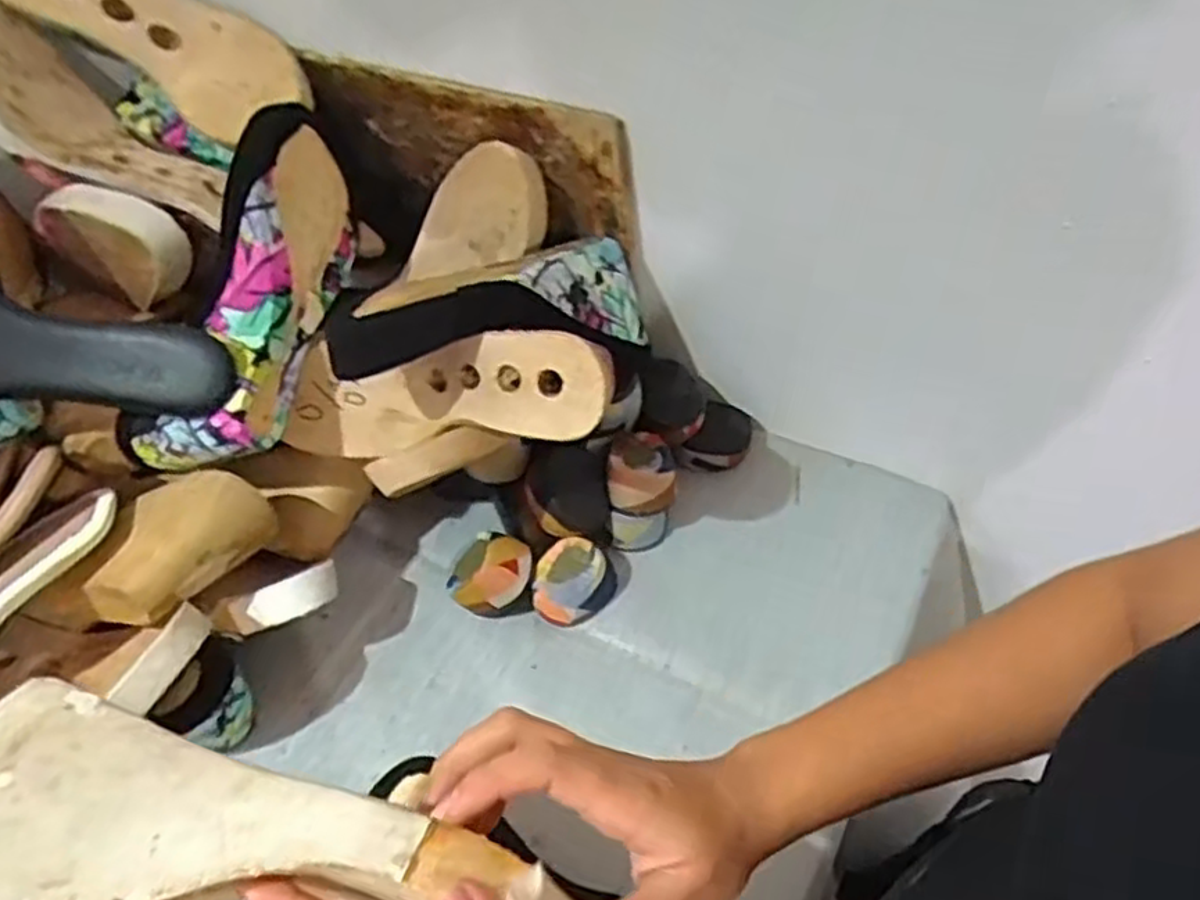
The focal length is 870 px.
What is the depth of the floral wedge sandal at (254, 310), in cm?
53.0
